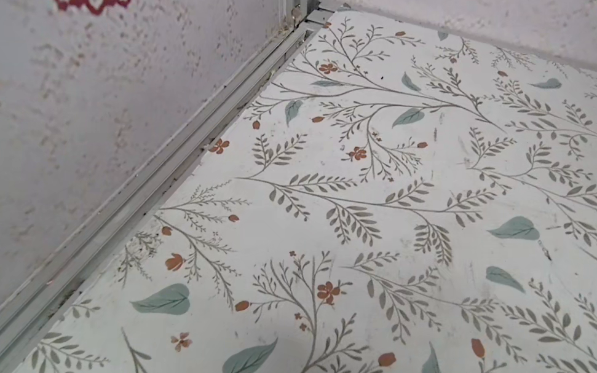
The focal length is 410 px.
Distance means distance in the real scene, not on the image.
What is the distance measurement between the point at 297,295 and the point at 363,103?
178mm

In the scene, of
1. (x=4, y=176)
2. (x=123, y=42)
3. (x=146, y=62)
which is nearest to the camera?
(x=4, y=176)

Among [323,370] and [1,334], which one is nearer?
[323,370]

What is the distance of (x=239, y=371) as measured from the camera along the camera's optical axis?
0.687 feet

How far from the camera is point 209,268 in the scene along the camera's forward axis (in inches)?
9.83

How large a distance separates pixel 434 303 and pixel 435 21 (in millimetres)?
337

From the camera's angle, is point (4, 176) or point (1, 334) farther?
point (4, 176)

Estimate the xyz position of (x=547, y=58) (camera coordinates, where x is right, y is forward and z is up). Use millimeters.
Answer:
(248, 422, 118)

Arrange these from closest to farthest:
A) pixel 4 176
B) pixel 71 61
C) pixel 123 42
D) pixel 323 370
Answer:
pixel 323 370 → pixel 4 176 → pixel 71 61 → pixel 123 42

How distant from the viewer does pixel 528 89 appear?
359 millimetres

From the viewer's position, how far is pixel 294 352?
0.215 metres

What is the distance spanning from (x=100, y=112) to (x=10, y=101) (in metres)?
0.064

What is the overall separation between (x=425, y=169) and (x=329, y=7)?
11.46 inches

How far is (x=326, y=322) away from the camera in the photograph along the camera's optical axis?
22.6cm

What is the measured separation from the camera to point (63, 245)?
0.981ft

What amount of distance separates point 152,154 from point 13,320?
6.17 inches

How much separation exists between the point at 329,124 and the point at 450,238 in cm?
13.0

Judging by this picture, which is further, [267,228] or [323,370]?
[267,228]

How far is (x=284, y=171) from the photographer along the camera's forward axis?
0.994 ft

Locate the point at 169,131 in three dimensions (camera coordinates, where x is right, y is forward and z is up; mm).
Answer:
(-115, 367, 45)

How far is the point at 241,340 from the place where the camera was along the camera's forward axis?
0.220 m

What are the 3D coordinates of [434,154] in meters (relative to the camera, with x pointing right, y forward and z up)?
(0.101, 0.312, 0.021)

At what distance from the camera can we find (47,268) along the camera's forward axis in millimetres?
272
